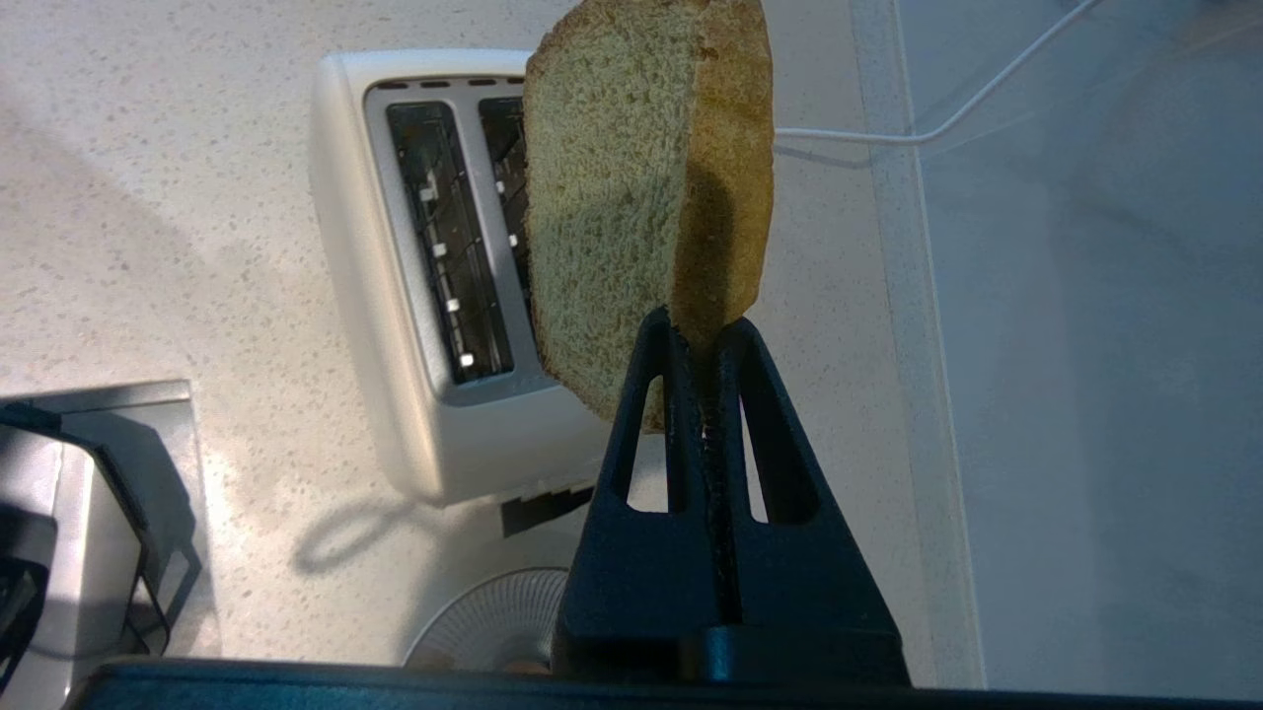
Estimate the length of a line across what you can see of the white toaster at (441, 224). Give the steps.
True span ≈ 20.9 cm
Edges: (404, 50), (501, 500)
Apparent span = √((501 - 404)² + (500 - 50)²) = 460 px
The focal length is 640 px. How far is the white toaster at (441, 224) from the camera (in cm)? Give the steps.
Distance from the camera = focal length · true span / apparent span = 640 · 20.9 / 460 = 29.1 cm
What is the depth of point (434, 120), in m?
0.286
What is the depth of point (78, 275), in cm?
35.6
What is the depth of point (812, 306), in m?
0.596
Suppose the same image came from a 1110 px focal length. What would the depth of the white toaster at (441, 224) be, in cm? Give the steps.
Distance from the camera = focal length · true span / apparent span = 1110 · 20.9 / 460 = 50.4 cm
